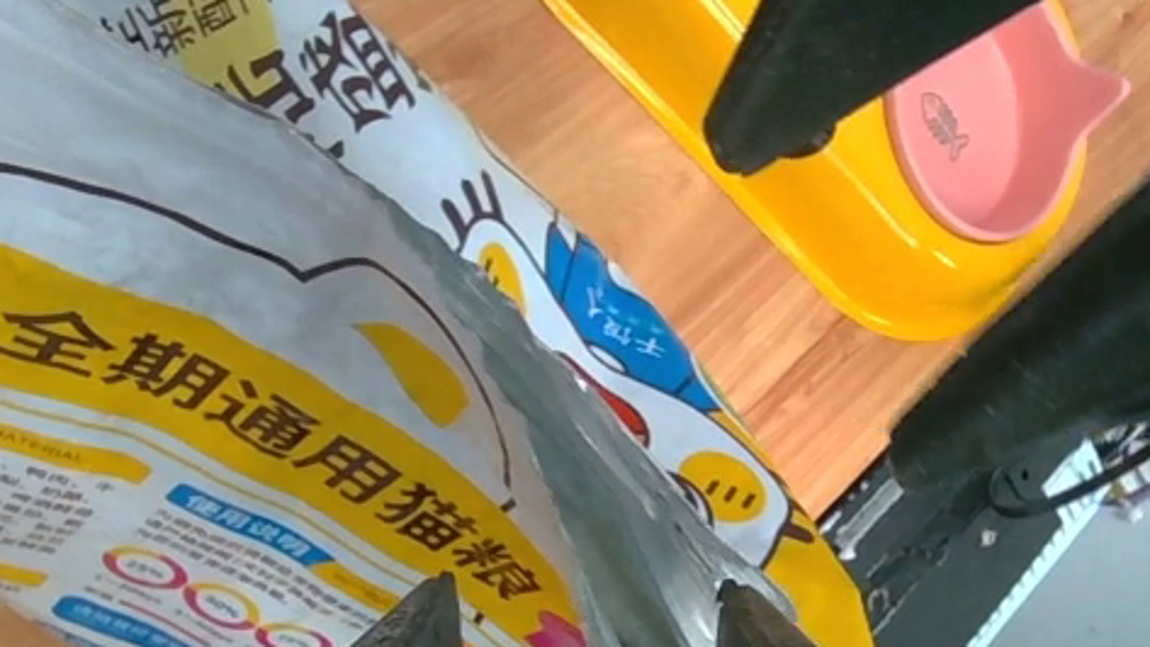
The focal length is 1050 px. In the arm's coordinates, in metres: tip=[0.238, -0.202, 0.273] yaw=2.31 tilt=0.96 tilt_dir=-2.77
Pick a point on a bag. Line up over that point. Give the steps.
Bag: pixel (239, 417)
Spot straight below the gripper: (456, 563)
Offset right in the picture ≈ -0.039 m
Offset up in the picture ≈ 0.026 m
Picture right, in the arm's axes = (cos(yaw), sin(yaw)) = (cos(2.31), sin(2.31)) = (-0.674, 0.739)
Picture up, in the arm's axes = (-sin(yaw), cos(yaw)) = (-0.739, -0.674)
Move = offset right × picture right + offset up × picture up = -0.039 × (-0.674, 0.739) + 0.026 × (-0.739, -0.674) = (0.007, -0.046) m
New position = tip + move = (0.238, -0.202) + (0.007, -0.046) = (0.245, -0.248) m
Length of the move = √(0.007² + (-0.046)²) = 0.047 m
Lined up before moving (within 0.02 m)? 0.047 ≥ 0.02, so no
